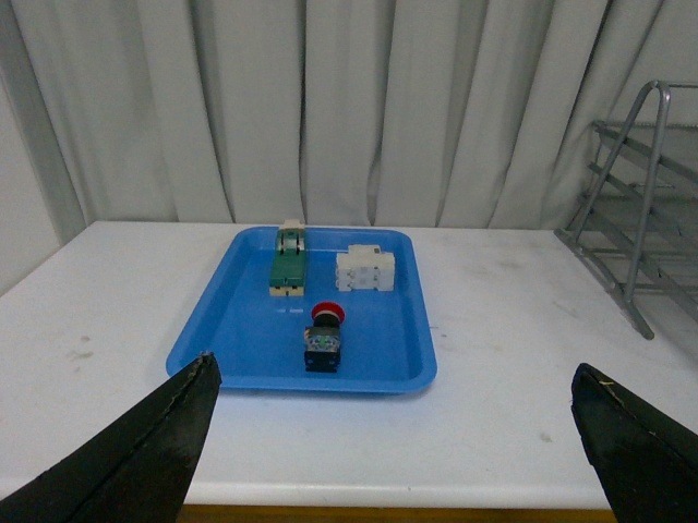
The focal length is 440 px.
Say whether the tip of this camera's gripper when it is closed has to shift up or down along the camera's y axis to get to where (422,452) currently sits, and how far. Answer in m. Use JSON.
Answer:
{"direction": "down", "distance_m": 0.139}

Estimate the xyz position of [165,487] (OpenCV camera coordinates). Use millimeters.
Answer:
(-33, 40, 78)

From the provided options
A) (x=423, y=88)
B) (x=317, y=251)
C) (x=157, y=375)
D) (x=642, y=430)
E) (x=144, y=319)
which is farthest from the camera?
(x=317, y=251)

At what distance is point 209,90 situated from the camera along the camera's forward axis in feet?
2.023

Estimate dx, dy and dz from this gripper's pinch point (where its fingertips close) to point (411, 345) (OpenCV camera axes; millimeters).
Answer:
(60, 64, 375)

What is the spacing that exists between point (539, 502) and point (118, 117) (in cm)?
70.4

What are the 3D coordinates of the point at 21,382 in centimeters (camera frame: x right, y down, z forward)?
(-33.3, 11.7, 43.9)

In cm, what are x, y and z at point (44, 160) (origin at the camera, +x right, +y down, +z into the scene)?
(-45.2, -15.9, 64.0)

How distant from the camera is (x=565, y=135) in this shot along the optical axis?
644 mm

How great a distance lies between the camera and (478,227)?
2.429 ft

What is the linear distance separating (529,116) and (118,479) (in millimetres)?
675

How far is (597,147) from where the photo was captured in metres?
0.641

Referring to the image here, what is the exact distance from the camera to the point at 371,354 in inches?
19.01

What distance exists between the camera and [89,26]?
568mm

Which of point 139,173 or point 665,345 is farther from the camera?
point 139,173

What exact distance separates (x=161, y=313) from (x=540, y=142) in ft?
1.893

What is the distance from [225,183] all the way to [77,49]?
0.260 metres

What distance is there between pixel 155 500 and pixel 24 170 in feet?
2.316

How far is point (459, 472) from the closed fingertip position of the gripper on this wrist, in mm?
311

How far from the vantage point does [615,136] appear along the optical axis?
1.921 feet

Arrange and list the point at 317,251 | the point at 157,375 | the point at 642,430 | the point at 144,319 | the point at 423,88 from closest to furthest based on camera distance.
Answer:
the point at 642,430
the point at 157,375
the point at 144,319
the point at 423,88
the point at 317,251

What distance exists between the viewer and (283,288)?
0.573 meters

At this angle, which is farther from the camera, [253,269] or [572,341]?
[253,269]

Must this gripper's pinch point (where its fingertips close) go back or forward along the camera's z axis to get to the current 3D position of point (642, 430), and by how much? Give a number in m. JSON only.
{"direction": "back", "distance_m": 0.025}

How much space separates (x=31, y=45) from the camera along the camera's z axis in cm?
58.3

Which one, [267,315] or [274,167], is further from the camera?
[274,167]

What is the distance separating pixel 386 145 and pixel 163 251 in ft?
1.245
